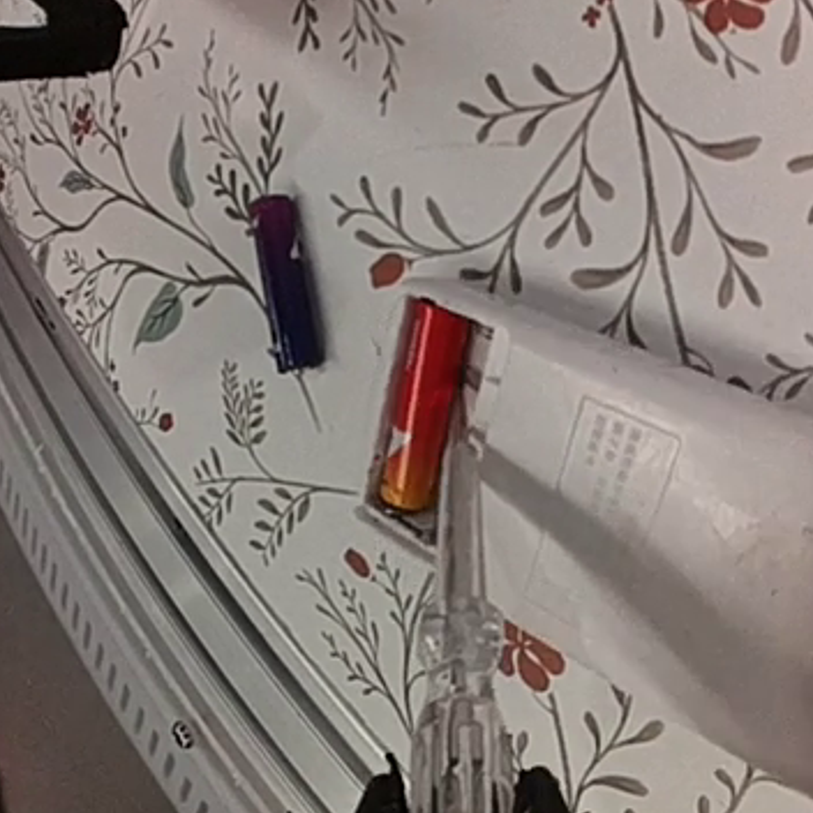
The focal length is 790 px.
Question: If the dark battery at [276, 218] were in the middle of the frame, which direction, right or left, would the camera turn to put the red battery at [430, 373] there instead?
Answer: right

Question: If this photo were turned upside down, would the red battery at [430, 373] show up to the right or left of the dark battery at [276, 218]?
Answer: left

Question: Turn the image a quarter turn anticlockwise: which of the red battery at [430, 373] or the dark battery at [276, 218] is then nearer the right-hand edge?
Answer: the red battery

